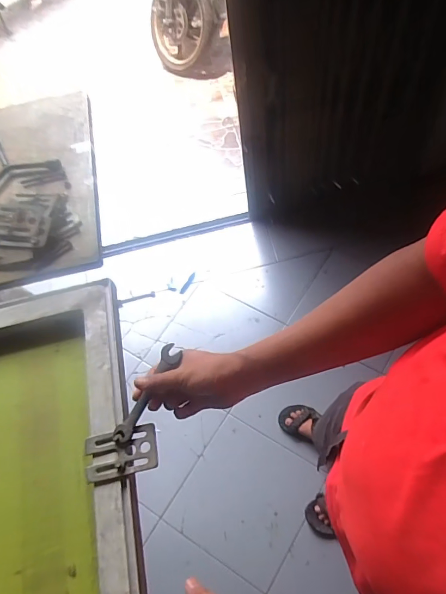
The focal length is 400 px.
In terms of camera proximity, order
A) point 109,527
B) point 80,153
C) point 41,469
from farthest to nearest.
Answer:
point 80,153, point 41,469, point 109,527

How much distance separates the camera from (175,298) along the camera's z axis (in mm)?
1652

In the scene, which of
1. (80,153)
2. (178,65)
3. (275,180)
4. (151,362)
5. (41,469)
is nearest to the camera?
(41,469)

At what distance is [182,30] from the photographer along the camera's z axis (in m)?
2.455

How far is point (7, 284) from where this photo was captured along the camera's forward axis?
0.637m

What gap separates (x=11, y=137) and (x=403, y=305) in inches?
28.81

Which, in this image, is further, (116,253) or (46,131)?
(116,253)

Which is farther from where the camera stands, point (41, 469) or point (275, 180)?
point (275, 180)

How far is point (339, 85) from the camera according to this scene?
1.413m

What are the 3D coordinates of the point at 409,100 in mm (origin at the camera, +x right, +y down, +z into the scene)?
(719, -740, 1531)

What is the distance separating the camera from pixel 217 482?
4.197 ft

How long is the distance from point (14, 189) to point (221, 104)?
6.126 feet

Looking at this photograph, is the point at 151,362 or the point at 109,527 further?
the point at 151,362

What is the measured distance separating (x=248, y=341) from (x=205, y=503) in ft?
1.948

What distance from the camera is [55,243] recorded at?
0.641 meters

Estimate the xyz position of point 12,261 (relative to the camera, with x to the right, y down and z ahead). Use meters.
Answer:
(-0.304, -0.047, 0.632)

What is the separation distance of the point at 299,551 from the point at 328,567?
9.3 cm

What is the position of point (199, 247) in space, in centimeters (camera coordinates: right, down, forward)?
(-9.0, -19.9, 173.2)

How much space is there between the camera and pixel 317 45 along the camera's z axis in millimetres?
1238

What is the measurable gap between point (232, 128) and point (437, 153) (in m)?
0.996

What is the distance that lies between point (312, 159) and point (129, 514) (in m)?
1.574

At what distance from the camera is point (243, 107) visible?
137.0cm

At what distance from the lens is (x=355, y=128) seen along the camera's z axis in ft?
5.297
